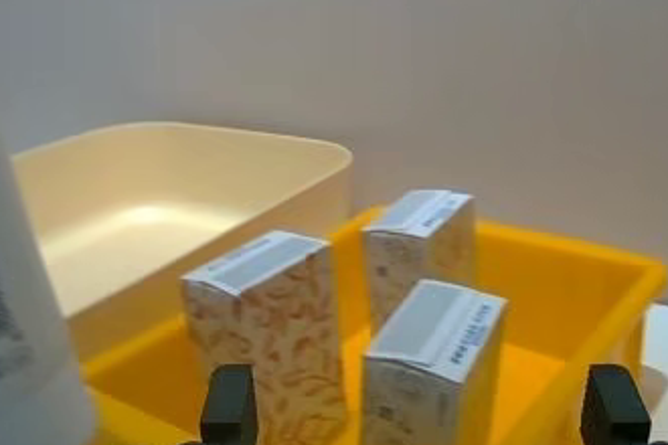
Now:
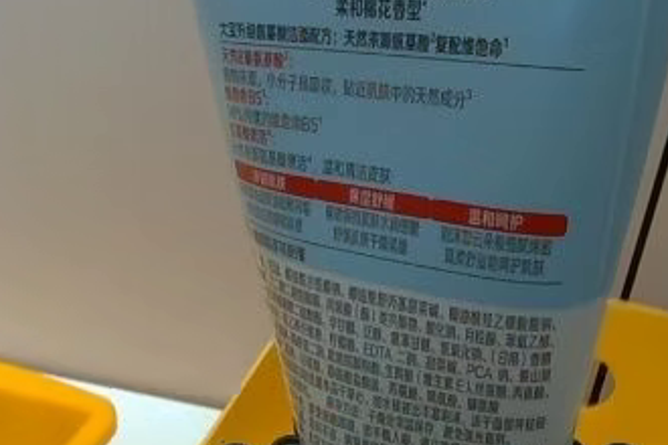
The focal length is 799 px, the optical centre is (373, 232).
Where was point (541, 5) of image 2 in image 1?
moved
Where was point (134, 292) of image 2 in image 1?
[643, 208]
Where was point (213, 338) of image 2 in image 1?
out of view
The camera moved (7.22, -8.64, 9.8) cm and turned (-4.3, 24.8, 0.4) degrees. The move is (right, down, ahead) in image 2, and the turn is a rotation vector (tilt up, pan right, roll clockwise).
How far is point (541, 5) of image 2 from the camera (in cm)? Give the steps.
Same point in image 1: it moved, so can't triangulate
Depth ~ 9.0 cm
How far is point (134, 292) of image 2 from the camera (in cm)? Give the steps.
Same point in image 1: (643, 208)
Lens distortion: small
Corrected for the turn = (643, 208) rotated by (4.3, -24.8, -0.4) degrees = (287, 149)
Shift in x = 287 - 134 = 153 px
Pixels from centre = 287 - 373 = -86 px
Depth = (focal length * move right - pixels from centre * move ahead) / shift = (799 * 7.22 - (-86) * 9.8) / 153 = (5768.78 - (-842.8)) / 153 = 6611.58 / 153 = 43.2 cm
